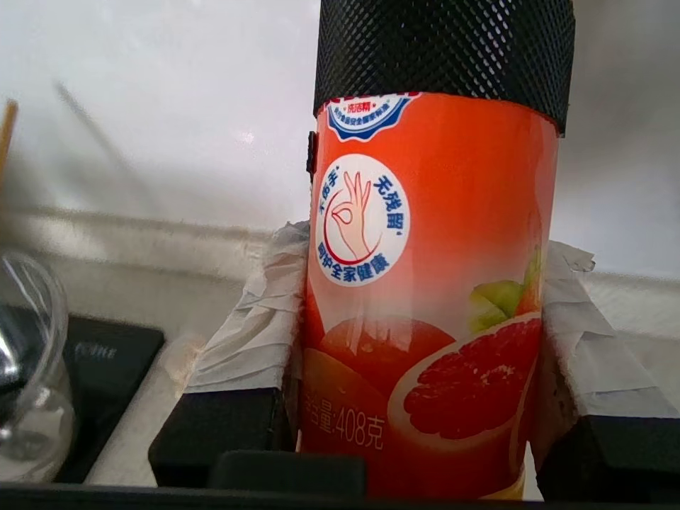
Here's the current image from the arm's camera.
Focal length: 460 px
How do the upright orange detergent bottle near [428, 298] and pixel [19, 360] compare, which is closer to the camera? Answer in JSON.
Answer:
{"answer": "upright orange detergent bottle near [428, 298]"}
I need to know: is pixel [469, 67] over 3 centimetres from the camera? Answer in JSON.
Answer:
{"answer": true}
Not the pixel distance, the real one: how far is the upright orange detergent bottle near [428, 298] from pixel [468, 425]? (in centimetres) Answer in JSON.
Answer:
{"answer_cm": 2.8}
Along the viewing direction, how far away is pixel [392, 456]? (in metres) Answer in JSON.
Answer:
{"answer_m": 0.092}
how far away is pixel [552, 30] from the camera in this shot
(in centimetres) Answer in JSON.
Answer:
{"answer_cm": 8.8}
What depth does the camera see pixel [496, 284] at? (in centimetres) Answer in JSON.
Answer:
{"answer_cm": 8.8}
